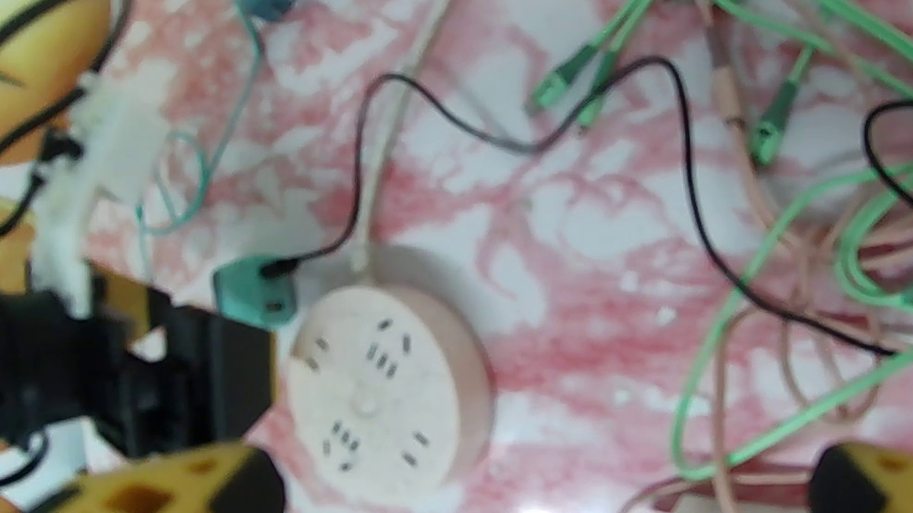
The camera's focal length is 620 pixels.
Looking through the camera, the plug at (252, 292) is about 289 millimetres away.
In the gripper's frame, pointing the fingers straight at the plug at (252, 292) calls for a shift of 154 millimetres left and 92 millimetres down.
